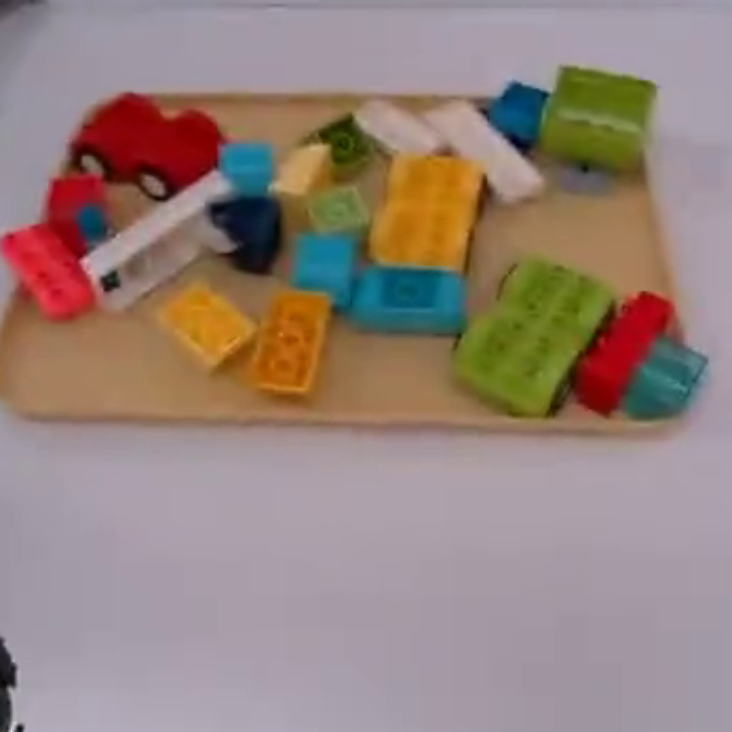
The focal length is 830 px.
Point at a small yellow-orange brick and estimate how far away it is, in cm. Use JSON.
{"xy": [207, 323], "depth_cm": 44.5}
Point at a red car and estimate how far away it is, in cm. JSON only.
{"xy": [144, 144], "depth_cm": 52.3}
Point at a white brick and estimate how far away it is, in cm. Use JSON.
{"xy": [161, 243], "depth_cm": 47.2}
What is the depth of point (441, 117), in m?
0.562
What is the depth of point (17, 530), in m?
0.403
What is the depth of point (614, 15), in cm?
66.4
